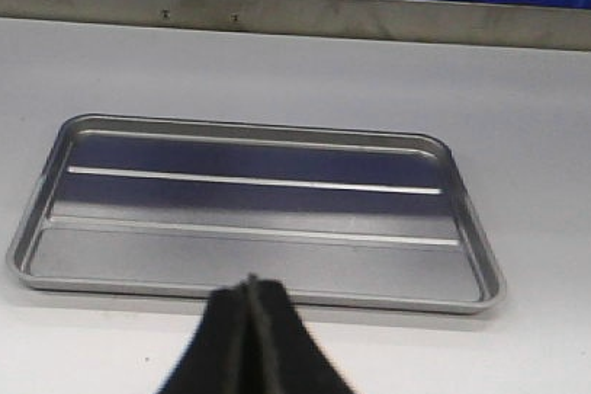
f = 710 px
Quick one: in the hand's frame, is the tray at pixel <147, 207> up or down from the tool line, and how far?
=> Down by 9.7 cm.
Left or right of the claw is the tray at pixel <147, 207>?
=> Left.
